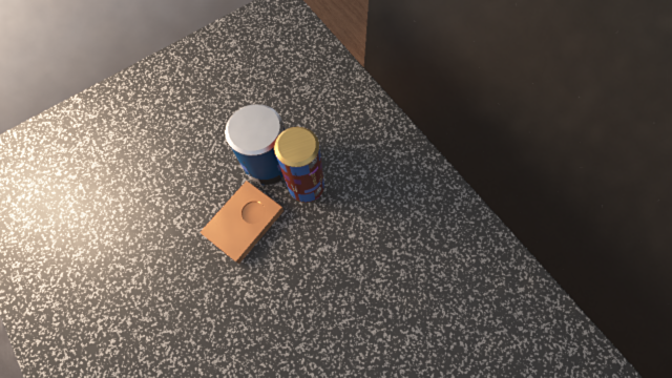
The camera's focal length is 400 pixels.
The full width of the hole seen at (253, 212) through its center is 34 mm.
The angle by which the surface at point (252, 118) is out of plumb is 90 deg.
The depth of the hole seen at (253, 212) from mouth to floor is 4 mm.
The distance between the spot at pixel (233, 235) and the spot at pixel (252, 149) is 132 mm.
